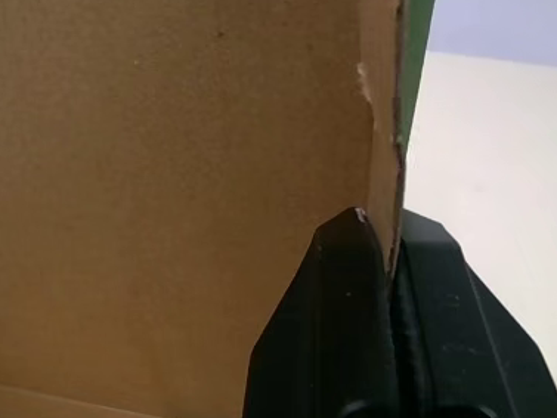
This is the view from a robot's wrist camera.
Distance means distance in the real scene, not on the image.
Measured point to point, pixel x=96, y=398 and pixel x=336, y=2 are 6.3 inches apart.
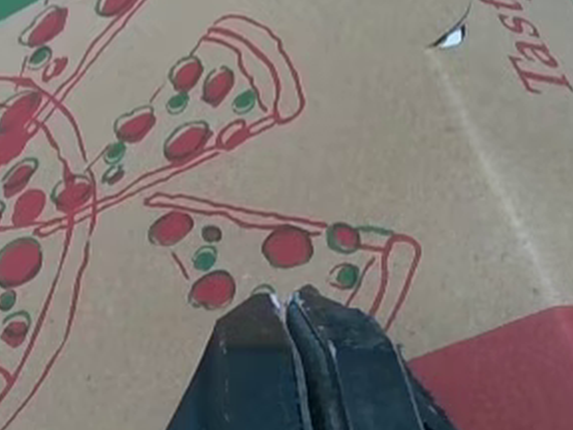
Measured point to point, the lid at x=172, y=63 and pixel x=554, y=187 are 2.9 inches apart.
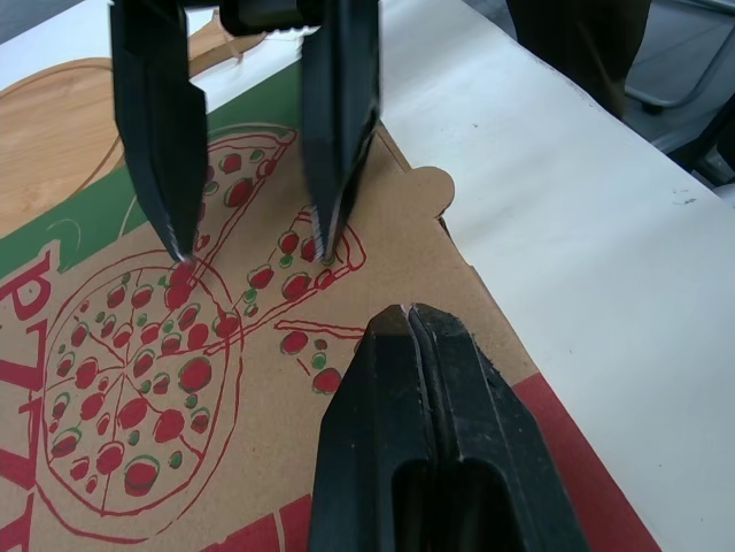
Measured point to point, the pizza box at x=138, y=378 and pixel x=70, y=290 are 2.3 inches apart.
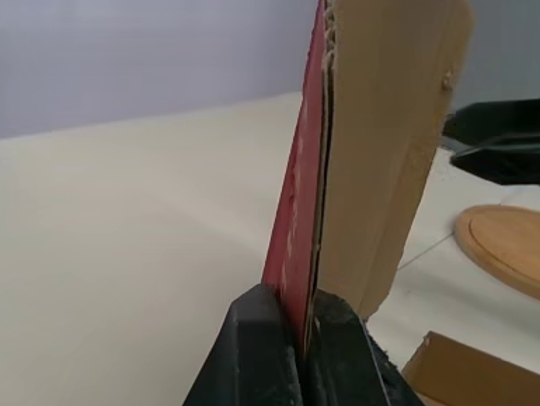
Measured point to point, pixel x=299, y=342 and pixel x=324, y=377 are 0.3 inches apart.
